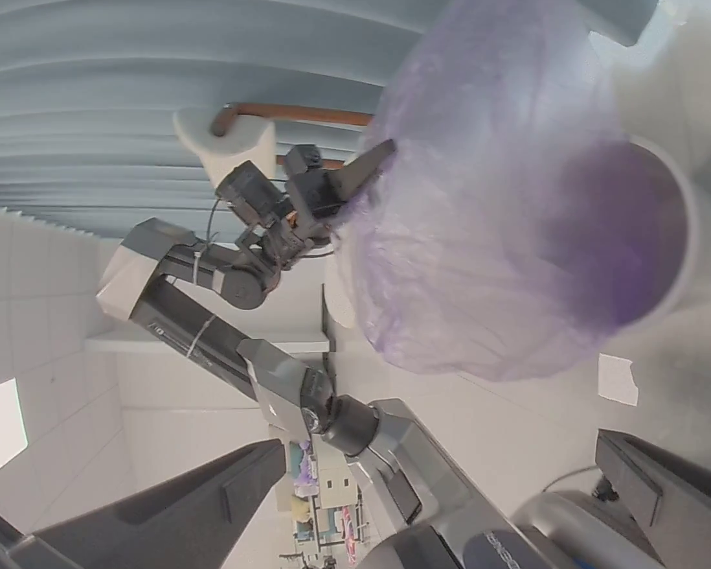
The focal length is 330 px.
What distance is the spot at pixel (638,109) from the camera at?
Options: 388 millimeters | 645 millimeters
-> 388 millimeters
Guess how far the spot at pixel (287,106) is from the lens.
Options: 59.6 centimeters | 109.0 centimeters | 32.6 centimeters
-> 59.6 centimeters
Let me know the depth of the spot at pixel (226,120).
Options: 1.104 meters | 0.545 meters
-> 0.545 meters
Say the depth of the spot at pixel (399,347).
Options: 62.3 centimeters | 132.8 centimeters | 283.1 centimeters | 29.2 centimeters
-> 29.2 centimeters
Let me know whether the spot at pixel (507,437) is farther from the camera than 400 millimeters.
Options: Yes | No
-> Yes
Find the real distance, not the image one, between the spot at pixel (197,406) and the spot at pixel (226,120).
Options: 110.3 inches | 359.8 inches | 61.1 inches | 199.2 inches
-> 199.2 inches
